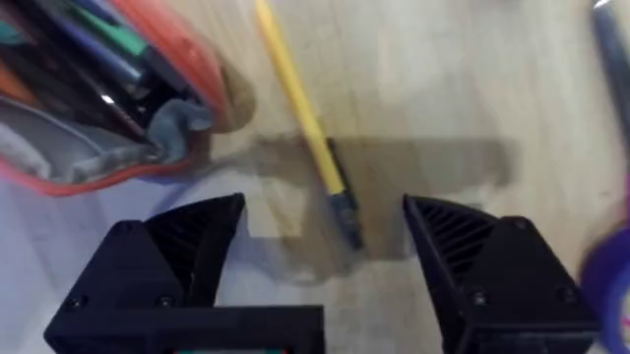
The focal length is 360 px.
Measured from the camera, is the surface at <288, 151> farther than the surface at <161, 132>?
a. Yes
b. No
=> a
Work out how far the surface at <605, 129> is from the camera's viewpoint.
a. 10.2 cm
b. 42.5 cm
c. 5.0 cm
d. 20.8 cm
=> d
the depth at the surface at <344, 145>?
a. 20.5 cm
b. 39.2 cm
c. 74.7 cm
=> a
